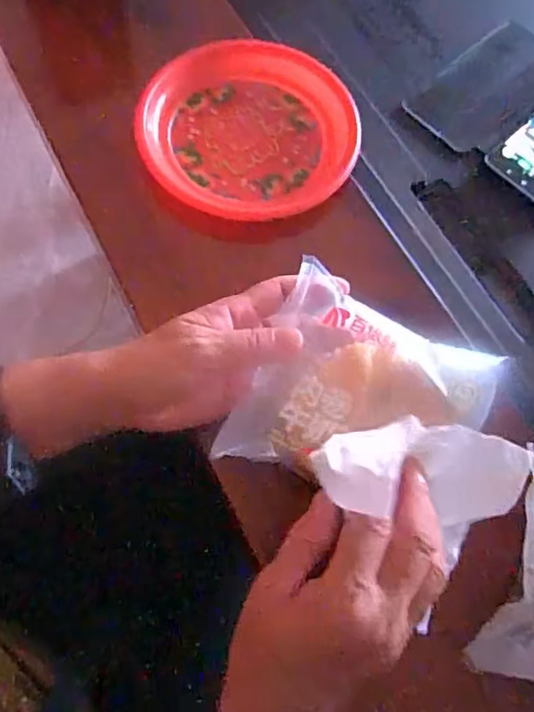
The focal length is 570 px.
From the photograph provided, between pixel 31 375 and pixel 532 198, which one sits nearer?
pixel 31 375

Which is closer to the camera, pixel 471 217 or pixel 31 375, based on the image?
pixel 31 375

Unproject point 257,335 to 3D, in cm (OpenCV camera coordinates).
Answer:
(-0.6, -1.3, 32.9)

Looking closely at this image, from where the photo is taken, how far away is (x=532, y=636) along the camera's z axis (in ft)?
1.04

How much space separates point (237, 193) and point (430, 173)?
0.17 metres

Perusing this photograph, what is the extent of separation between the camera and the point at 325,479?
0.938 ft

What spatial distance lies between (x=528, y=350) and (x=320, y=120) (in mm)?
245

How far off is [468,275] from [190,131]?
0.814ft

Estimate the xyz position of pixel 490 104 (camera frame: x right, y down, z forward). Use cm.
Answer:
(20.3, -23.2, 52.6)

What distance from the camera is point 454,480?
0.34 metres

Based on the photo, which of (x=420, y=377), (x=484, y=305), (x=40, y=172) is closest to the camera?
(x=420, y=377)

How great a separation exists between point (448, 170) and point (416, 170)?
0.092 ft

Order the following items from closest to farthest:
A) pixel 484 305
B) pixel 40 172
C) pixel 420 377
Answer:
pixel 420 377, pixel 484 305, pixel 40 172

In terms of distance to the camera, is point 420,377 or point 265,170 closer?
point 420,377

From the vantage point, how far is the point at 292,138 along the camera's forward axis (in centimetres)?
46.6

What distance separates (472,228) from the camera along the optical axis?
1.517ft

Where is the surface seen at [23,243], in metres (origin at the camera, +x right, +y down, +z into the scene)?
(-0.515, -0.240, 1.175)

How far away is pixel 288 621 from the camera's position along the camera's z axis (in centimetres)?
29.5

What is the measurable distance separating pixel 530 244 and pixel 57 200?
3.455 feet

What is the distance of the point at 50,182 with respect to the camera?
4.104 ft

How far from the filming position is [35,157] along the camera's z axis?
1287 mm

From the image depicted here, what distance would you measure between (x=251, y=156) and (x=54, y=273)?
0.82 m

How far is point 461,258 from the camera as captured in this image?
453mm
